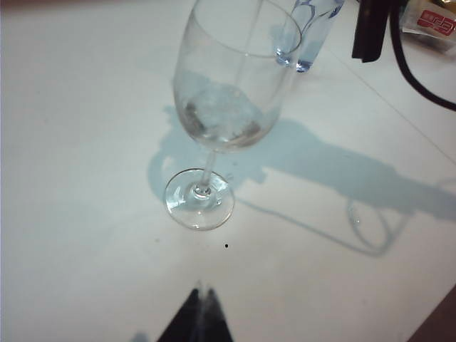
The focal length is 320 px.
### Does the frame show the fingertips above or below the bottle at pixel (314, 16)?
below

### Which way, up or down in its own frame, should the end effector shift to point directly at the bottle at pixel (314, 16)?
up

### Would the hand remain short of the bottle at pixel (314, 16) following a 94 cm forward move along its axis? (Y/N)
N

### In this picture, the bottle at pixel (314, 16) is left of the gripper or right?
right

